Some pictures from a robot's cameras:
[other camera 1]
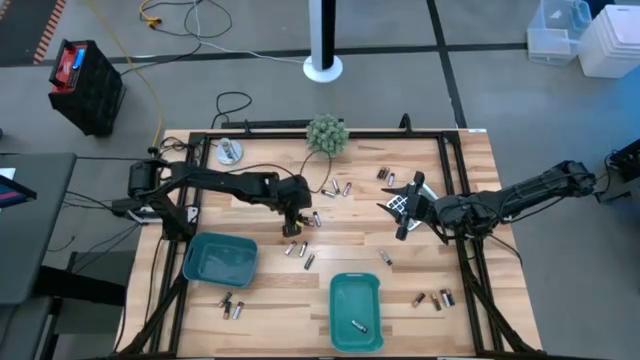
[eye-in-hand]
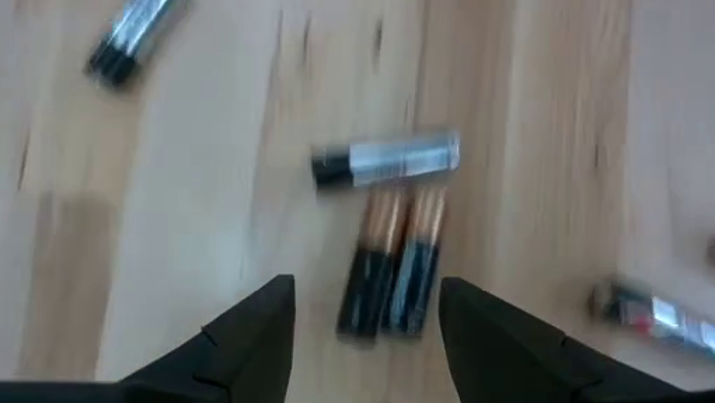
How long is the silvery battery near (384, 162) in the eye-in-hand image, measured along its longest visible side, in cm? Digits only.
5.3
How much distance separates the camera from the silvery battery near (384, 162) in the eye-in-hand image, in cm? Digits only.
15.6
